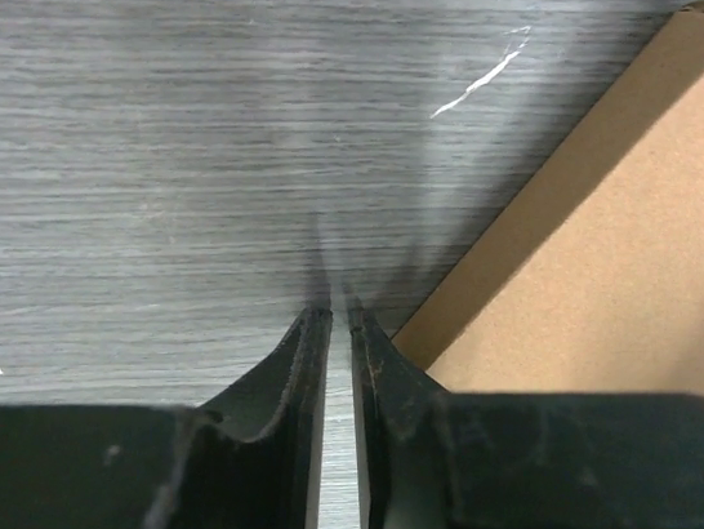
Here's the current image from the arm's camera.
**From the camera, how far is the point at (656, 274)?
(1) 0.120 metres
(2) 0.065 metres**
1

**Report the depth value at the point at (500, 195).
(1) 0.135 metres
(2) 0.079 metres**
1

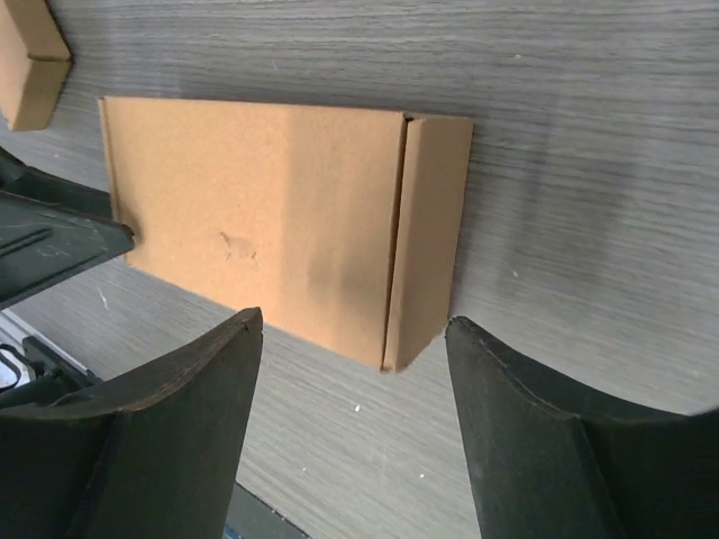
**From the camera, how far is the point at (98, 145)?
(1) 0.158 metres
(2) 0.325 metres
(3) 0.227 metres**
2

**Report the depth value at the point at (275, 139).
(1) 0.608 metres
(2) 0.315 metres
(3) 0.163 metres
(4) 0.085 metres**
3

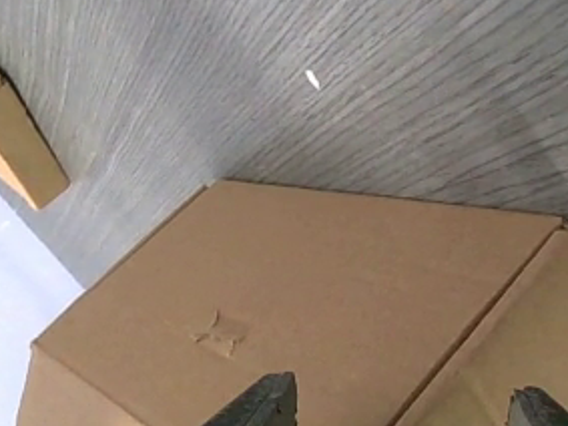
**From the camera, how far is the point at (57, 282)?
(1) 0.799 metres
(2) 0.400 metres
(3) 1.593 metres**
1

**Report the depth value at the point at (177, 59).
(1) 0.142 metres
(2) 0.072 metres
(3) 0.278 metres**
3

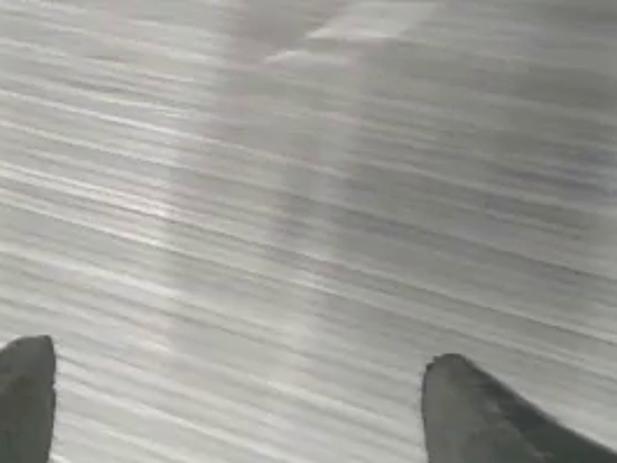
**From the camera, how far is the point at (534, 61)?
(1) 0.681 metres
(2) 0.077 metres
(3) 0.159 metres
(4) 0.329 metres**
3

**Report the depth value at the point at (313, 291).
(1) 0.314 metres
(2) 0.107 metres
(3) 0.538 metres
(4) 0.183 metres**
4

